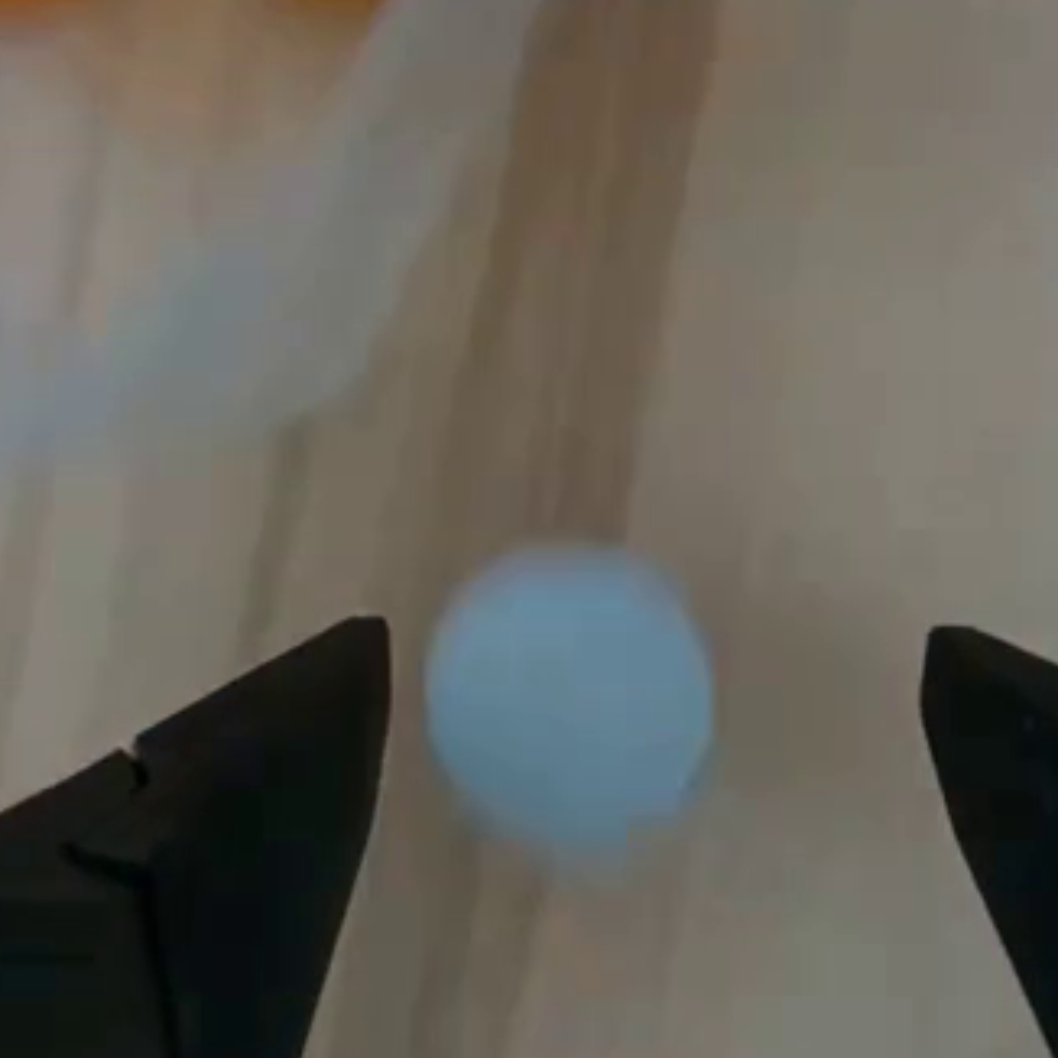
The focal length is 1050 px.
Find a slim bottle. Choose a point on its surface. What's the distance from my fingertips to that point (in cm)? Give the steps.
Where the fingertips would meet: at (680, 684), depth ≈ 11.0 cm
Slim bottle: at (572, 702), depth ≈ 10.1 cm
Ahead = object depth − fingertip depth = 10.1 − 11.0 = -0.9 cm
Right of the fingertips ≈ -1.1 cm
Down from the fingertips ≈ 0.0 cm
Distance = √(ahead² + right² + down²) = √((-0.9)² + (-1.1)² + 0.0²) = 1.4 cm
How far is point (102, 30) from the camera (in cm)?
17.0
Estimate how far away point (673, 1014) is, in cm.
15.7
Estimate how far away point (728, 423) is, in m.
0.164
